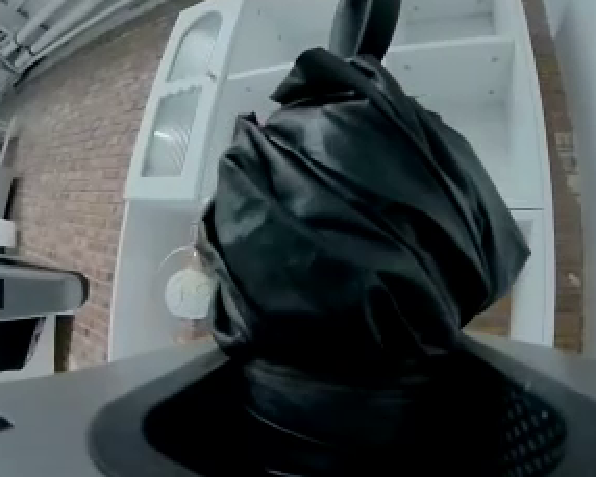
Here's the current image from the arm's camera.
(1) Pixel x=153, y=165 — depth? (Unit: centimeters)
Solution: About 85.9 centimeters.
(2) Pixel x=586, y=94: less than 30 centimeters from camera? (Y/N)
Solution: N.
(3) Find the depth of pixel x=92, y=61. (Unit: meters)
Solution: About 1.956 meters.
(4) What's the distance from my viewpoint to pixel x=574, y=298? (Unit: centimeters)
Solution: About 61.6 centimeters.
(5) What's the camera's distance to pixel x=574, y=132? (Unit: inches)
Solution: About 24.3 inches.
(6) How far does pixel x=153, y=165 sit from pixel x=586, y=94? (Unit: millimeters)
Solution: About 1159 millimeters.
